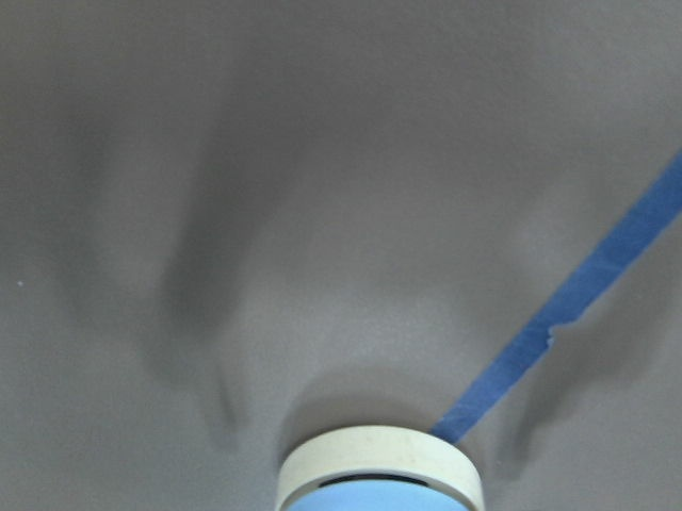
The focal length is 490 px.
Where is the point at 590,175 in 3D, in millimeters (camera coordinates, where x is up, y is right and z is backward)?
(17, 52, -103)

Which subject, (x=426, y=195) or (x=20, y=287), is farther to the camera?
(x=20, y=287)

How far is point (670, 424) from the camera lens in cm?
13.8

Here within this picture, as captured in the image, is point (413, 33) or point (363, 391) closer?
point (413, 33)

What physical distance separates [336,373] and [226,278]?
4.1 centimetres

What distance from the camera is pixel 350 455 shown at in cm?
13.9

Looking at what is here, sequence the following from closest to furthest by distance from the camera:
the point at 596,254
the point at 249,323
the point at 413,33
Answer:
the point at 413,33 → the point at 596,254 → the point at 249,323

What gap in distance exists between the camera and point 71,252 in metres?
0.126

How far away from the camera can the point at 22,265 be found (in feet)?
0.426

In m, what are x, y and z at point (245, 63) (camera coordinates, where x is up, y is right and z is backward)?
(0.039, -0.019, -0.098)

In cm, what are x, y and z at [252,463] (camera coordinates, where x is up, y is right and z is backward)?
(-6.9, -3.0, -16.4)

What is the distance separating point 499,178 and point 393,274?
33 millimetres

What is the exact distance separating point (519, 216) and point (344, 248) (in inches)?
1.58

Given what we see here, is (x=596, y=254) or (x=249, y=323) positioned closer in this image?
(x=596, y=254)

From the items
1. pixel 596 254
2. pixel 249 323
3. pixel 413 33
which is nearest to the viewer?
pixel 413 33

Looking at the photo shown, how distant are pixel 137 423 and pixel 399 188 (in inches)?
4.53

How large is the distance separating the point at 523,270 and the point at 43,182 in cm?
11.5

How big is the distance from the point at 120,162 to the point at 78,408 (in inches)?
3.55

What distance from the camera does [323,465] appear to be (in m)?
0.139

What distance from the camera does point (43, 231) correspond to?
0.124 m

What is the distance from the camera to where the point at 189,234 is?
12.0 cm

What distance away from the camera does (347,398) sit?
0.144m

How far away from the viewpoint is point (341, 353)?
135 mm
